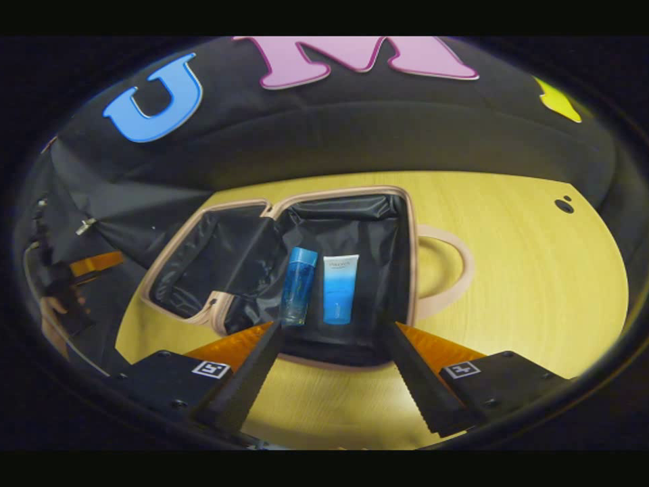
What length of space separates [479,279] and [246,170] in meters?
0.609

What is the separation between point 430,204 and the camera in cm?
35.3

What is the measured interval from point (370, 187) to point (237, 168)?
392 mm

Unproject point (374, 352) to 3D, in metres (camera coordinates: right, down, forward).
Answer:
(0.059, 0.143, 0.202)

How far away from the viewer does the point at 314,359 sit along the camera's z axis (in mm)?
182

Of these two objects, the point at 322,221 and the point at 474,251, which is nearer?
the point at 474,251

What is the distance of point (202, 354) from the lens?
0.079m

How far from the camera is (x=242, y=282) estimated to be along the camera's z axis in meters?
0.265

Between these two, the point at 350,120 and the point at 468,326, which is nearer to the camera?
the point at 468,326

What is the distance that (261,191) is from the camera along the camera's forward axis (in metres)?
0.569

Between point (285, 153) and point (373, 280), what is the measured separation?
39.4 centimetres

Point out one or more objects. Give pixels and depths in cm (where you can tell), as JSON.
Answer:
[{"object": "suitcase", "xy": [410, 270], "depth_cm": 19.9}, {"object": "yellow table", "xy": [524, 283]}]

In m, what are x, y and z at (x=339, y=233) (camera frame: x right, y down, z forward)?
(0.024, -0.020, 0.346)

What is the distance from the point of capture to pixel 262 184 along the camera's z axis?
23.16 inches

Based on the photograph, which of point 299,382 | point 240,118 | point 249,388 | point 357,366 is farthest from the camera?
point 240,118

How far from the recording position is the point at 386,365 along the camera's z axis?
15.6 centimetres

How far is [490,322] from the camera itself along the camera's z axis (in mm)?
175

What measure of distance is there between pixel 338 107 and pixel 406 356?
0.431m
